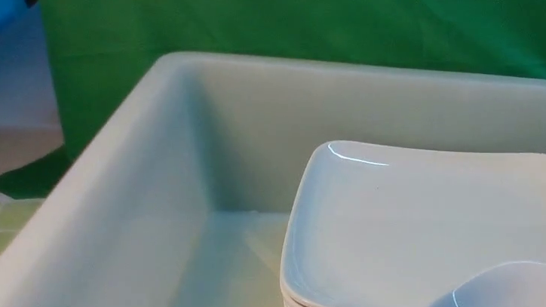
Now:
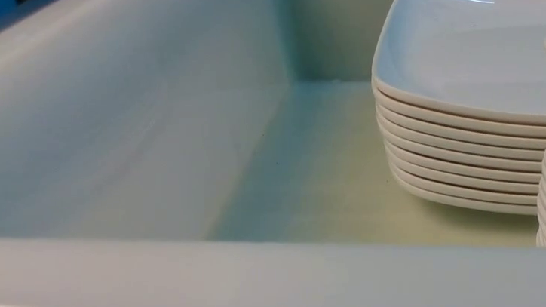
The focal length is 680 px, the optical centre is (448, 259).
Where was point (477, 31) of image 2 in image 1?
[378, 201]
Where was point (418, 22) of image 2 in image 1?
[326, 190]
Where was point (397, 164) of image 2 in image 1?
out of view
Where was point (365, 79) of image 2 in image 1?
[279, 213]
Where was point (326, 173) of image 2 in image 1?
out of view
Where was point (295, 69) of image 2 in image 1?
[213, 207]
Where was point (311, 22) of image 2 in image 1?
[228, 168]
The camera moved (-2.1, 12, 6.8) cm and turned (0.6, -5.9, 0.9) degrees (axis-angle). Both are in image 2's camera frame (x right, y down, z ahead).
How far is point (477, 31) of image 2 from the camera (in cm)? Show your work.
Same point in image 1: (378, 201)
Lens distortion: small
Without the rotation = (378, 201) rotated by (-0.6, 5.9, -0.9) degrees = (447, 209)
Disparity in y = 209 - 31 = 178 px
Pixels from centre = 209 - 259 = -50 px
Depth = (focal length * move down - pixels from centre * move ahead) / disparity = (680 * 12 - (-50) * 6.8) / 178 = (8160 - (-340)) / 178 = 8500 / 178 = 47.8 cm
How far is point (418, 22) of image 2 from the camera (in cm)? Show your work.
Same point in image 1: (326, 190)
Lens distortion: small
Without the rotation = (326, 190) rotated by (-0.6, 5.9, -0.9) degrees = (396, 199)
Disparity in y = 199 - 22 = 177 px
Pixels from centre = 199 - 259 = -60 px
Depth = (focal length * move down - pixels from centre * move ahead) / disparity = (680 * 12 - (-60) * 6.8) / 177 = (8160 - (-408)) / 177 = 8568 / 177 = 48.4 cm
